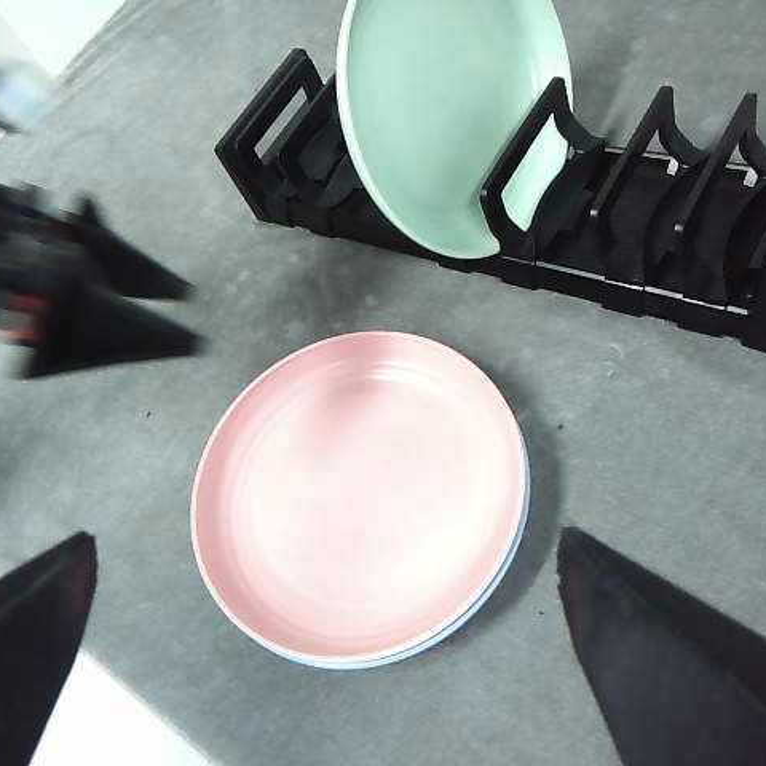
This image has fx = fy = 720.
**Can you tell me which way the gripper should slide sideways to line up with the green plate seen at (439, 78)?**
Right.

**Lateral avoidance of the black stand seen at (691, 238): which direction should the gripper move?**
Left.

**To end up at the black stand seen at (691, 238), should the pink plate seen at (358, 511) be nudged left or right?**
Right.

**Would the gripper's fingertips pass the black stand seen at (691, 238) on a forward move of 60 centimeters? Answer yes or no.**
Yes.

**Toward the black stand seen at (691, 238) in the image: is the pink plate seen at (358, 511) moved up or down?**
Up.

